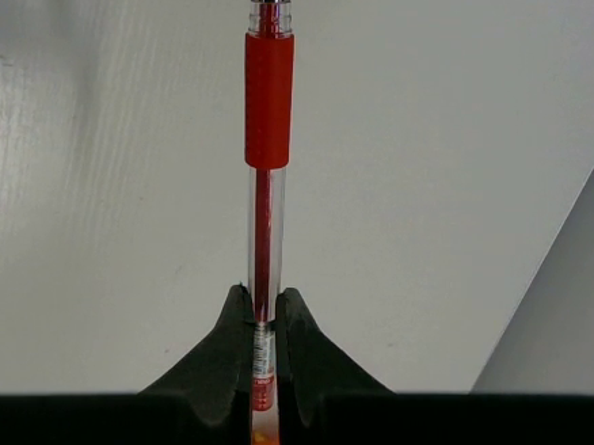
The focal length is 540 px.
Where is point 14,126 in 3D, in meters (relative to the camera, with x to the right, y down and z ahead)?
(-0.124, -0.042, 0.228)

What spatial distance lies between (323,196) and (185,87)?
133 millimetres

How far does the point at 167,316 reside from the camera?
1.104ft

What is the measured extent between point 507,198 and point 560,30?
155 millimetres

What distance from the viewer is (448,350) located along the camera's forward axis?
23.78 inches

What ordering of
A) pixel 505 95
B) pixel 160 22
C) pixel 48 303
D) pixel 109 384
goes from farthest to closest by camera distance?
pixel 505 95
pixel 109 384
pixel 48 303
pixel 160 22

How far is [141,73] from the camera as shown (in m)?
0.250

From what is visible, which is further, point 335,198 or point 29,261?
point 335,198

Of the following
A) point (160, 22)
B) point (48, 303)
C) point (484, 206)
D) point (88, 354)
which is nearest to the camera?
point (160, 22)

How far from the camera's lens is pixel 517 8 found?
38.5 cm

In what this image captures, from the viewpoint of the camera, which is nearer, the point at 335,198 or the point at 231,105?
the point at 231,105

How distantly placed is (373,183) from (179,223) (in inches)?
5.91

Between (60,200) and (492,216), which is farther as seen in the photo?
(492,216)

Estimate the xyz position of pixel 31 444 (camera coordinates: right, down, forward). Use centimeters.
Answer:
(-1.6, 1.3, 3.1)

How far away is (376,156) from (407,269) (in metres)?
0.136

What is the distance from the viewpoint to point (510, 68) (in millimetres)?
414

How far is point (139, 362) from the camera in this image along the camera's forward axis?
342 millimetres

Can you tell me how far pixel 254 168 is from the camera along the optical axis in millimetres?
122

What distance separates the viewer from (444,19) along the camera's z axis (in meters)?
0.348

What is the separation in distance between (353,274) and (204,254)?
0.478 ft

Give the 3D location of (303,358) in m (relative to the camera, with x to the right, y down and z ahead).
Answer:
(0.001, 0.023, 0.092)

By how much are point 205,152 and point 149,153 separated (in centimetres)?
3.2

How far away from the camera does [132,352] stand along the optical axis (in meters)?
0.334
